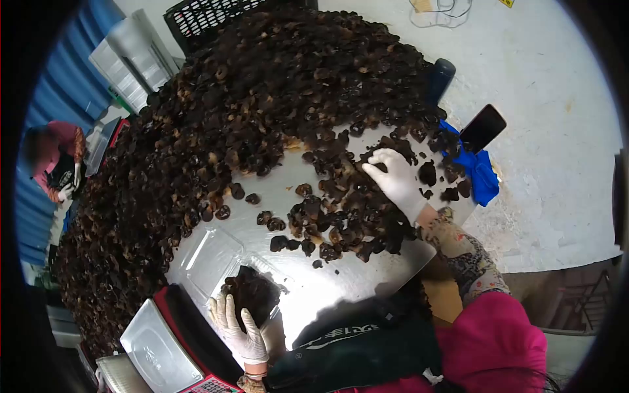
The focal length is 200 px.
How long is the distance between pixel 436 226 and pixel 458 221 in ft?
0.722

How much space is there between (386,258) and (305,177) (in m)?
0.262

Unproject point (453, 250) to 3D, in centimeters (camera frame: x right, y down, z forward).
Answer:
(22.6, 8.6, 28.0)

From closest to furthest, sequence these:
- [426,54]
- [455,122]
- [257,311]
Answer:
[257,311] → [426,54] → [455,122]

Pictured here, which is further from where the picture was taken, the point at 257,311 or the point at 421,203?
the point at 257,311

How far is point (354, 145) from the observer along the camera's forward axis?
486 millimetres

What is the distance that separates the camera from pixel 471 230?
673 mm

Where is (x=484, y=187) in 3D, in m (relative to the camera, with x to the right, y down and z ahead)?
(0.450, -0.033, 0.416)

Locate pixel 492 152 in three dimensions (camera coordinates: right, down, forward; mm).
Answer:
(502, -139, 415)

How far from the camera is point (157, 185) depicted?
0.407 m

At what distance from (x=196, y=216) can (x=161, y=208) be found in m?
0.125

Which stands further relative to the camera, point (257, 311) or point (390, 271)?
point (390, 271)

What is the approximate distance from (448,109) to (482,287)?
51.5cm

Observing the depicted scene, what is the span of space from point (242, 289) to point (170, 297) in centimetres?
24.5

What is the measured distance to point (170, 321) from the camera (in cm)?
28.8

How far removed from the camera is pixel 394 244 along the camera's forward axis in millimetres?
399

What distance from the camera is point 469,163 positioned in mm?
441

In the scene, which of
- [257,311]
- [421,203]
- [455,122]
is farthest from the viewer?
[455,122]

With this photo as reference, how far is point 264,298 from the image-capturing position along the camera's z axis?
359 mm

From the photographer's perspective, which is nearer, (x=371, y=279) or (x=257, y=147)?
(x=371, y=279)

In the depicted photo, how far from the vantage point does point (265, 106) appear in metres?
0.465

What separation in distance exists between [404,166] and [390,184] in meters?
0.044

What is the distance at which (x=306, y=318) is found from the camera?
0.387 meters
